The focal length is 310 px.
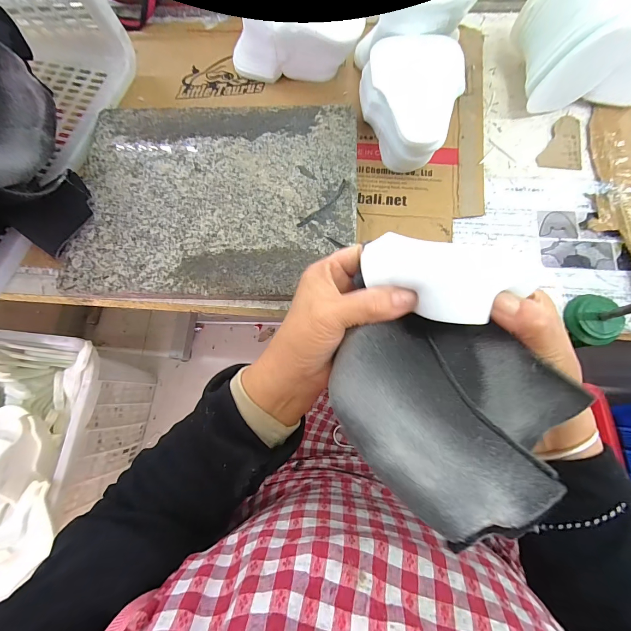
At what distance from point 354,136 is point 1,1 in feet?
2.02

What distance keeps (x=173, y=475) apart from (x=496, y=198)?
1.670 feet

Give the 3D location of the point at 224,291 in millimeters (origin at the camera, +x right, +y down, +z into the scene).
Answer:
(-117, -31, 403)

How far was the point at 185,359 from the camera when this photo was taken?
1118mm

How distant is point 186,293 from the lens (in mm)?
409

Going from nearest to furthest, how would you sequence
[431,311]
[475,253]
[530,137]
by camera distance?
1. [431,311]
2. [475,253]
3. [530,137]

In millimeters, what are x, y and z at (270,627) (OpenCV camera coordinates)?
(-20, 141, 142)

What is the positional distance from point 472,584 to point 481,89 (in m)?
0.61

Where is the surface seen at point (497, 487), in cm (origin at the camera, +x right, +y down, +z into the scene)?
(9.5, 9.0, 16.4)

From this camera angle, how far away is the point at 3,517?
0.71 m

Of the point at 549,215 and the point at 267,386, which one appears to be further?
the point at 549,215

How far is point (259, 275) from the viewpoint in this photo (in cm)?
40.3

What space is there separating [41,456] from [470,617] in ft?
3.05

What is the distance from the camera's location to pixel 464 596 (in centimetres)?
17.4

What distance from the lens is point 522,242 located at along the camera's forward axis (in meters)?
0.42

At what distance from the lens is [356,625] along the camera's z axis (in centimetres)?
15.8

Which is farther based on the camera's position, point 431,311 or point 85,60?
point 85,60

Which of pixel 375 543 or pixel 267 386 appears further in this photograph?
pixel 267 386

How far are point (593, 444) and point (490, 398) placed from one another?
0.291 feet

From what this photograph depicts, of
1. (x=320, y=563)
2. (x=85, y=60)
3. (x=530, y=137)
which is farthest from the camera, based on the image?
(x=85, y=60)

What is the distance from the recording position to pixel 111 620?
0.504 feet

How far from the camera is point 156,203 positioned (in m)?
0.44

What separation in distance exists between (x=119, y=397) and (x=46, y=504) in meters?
0.31
